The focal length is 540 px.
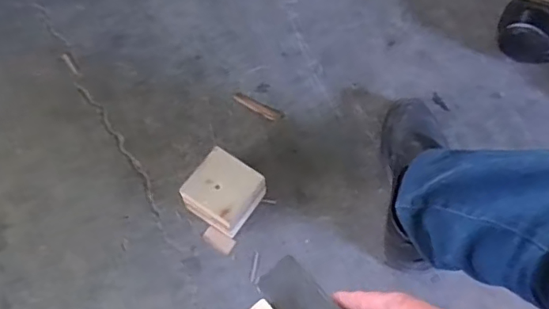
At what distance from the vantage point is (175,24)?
99.7cm

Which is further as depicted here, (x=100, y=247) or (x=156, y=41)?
(x=156, y=41)

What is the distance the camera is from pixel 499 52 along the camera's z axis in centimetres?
95.7

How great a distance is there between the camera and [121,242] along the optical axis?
2.674ft

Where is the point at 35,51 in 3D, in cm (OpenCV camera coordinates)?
(-42.7, -18.3, 96.7)

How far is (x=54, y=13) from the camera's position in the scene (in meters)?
1.004

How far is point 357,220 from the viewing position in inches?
32.38

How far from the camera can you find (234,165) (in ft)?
2.556

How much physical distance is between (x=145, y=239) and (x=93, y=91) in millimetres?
292

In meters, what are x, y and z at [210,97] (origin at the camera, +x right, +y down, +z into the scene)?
(-0.111, -0.099, 0.932)

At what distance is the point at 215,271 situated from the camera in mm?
795

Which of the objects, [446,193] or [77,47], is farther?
[77,47]

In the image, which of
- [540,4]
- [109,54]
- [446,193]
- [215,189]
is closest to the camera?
[446,193]

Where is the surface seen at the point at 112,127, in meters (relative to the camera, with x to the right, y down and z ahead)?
(-0.271, -0.044, 0.906)

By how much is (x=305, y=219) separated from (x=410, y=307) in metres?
0.476

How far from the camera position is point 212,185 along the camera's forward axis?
0.773m

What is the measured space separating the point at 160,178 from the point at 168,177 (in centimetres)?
1.3

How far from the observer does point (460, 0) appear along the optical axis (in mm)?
1015

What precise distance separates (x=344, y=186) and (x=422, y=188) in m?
0.172

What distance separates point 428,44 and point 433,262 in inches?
16.77

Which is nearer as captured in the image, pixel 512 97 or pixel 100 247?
pixel 100 247

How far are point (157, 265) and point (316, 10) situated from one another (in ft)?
1.780

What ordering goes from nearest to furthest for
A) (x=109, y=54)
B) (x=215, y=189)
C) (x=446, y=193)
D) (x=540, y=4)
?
(x=446, y=193)
(x=215, y=189)
(x=540, y=4)
(x=109, y=54)
